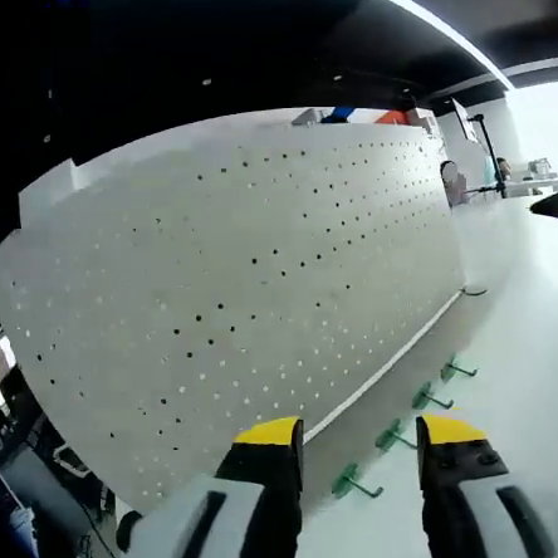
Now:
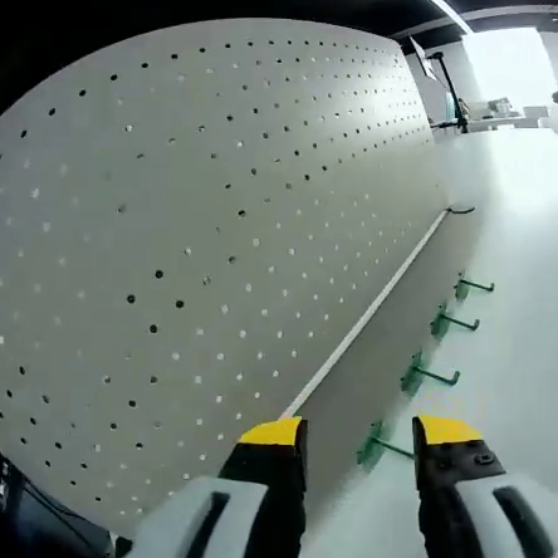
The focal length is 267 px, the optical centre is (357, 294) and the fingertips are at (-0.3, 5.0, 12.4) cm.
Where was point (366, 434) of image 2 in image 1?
[340, 472]
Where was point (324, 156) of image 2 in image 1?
[351, 232]
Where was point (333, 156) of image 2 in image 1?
[358, 232]
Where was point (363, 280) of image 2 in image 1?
[368, 356]
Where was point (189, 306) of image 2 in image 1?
[217, 344]
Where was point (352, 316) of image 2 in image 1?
[352, 383]
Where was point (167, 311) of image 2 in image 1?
[201, 345]
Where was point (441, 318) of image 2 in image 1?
[422, 396]
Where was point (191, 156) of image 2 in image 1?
[234, 233]
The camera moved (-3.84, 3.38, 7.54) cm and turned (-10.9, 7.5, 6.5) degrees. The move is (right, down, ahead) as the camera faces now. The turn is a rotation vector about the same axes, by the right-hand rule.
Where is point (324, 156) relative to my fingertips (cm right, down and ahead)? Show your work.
Match in image 1: (351, 232)
Lens distortion: too large to triangulate
Depth ≈ 23.8 cm
Right of the camera ≈ -3.2 cm
Down from the camera ≈ -13.7 cm
From the fingertips = (right, down, depth) - fingertips = (-3.2, -13.7, 23.8) - (-0.3, 5.0, 12.4) = (-2.9, -18.7, 11.4) cm
Between the fingers? no
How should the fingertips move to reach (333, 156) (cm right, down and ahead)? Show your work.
Match in image 1: (358, 232)
Lens distortion: too large to triangulate
Depth ≈ 24.7 cm
Right of the camera ≈ -2.4 cm
Down from the camera ≈ -14.2 cm
From the fingertips = (right, down, depth) - fingertips = (-2.4, -14.2, 24.7) - (-0.3, 5.0, 12.4) = (-2.1, -19.2, 12.3) cm
Between the fingers? no
